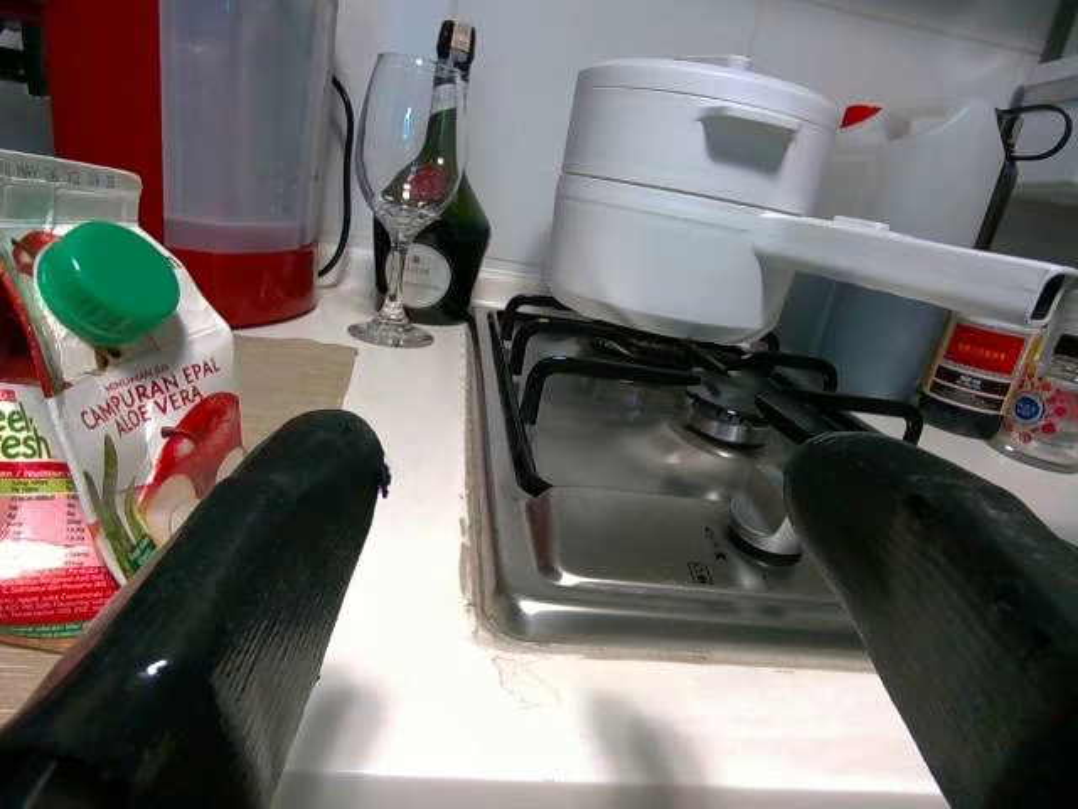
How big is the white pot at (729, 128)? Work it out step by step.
Physical size ≈ 17.3 cm
Opposite edges: (575, 101), (829, 146)
Size in the image = √((829 − 575)² + (146 − 101)²) = 258 px
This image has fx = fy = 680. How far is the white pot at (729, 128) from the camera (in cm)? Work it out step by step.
Depth = focal length × physical size ÷ size in the image = 680 × 17.3 ÷ 258 = 45.6 cm
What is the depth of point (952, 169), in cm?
51.1
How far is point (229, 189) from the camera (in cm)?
44.2
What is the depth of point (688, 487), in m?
0.31
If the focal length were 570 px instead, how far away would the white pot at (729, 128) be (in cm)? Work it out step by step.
Depth = focal length × physical size ÷ size in the image = 570 × 17.3 ÷ 258 = 38.2 cm
